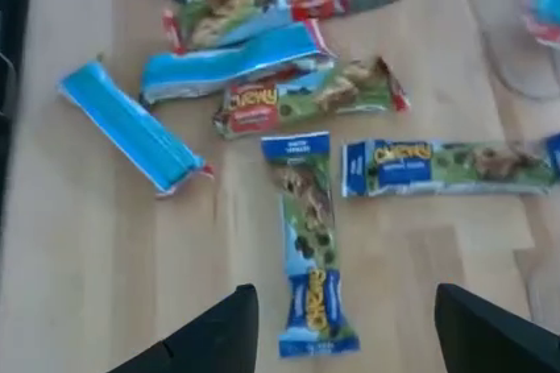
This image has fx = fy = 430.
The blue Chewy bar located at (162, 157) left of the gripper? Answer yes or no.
Yes
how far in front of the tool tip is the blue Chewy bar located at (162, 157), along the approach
15.7 cm
